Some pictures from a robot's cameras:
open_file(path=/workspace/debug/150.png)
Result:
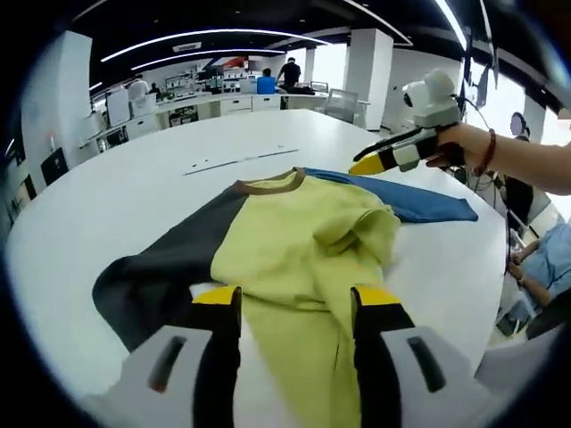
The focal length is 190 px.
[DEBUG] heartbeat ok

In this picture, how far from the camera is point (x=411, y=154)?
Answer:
20.1 cm.
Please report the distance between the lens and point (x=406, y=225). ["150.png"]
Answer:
27.6 cm.
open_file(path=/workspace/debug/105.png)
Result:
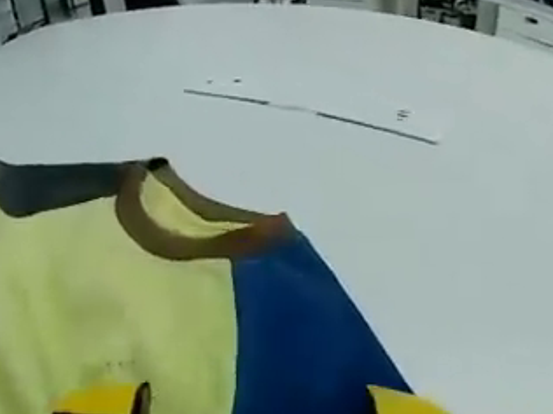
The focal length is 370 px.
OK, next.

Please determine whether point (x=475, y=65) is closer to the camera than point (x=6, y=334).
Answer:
No.
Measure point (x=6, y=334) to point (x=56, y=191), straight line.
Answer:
14.9 cm.
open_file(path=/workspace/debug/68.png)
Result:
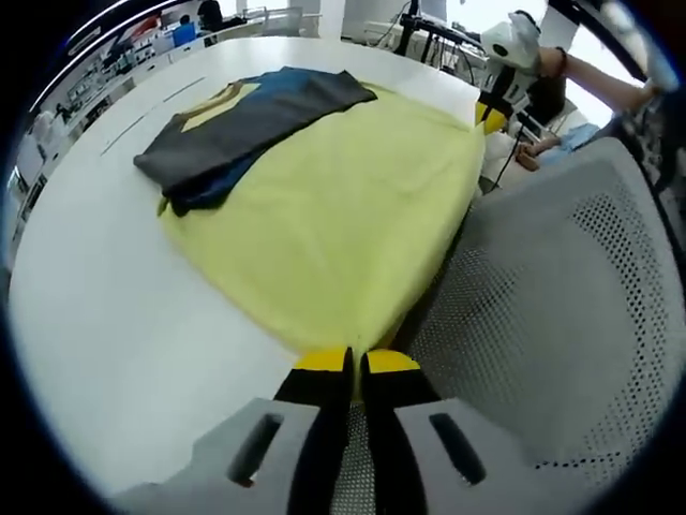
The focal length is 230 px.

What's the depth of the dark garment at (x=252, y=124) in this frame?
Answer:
21.5 cm.
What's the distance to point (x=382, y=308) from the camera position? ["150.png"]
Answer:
8.3 cm.
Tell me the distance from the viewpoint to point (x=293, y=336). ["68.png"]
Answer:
13.3 cm.
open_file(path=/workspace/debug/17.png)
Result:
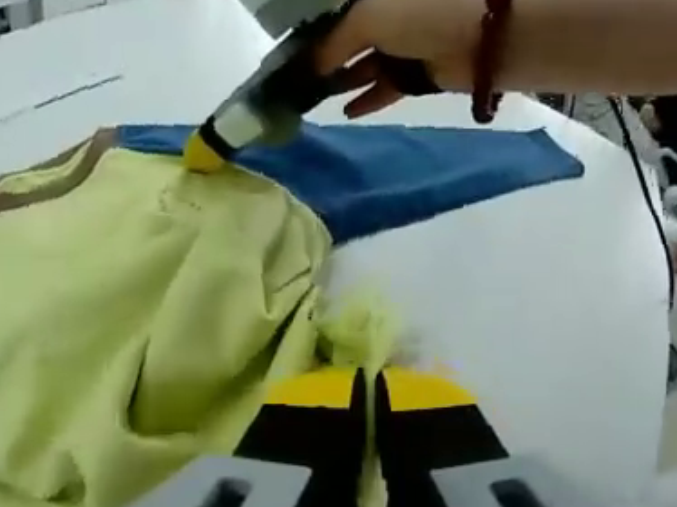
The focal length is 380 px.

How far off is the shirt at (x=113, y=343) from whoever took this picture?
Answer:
14.2 cm.
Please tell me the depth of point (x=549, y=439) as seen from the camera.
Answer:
14.4 cm.
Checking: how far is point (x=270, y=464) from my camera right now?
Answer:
6.8 cm.
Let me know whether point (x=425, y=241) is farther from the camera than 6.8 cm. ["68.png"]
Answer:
Yes.
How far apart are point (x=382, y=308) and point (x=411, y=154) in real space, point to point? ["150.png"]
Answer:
20.0 cm.
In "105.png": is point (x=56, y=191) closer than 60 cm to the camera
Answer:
Yes.
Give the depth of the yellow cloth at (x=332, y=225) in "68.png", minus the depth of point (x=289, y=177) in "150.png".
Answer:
-18.5 cm.
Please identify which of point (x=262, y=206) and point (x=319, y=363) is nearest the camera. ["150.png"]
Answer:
Point (x=319, y=363).
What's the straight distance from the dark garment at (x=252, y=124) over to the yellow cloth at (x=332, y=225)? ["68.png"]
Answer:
17.1 cm.
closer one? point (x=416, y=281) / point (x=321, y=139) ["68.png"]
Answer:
Point (x=416, y=281).
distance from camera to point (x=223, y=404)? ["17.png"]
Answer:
14.2 cm.
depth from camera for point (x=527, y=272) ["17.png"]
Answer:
22.3 cm.
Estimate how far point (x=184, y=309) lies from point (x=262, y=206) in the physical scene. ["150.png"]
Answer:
18.1 cm.
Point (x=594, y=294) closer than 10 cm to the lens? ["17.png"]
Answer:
No.
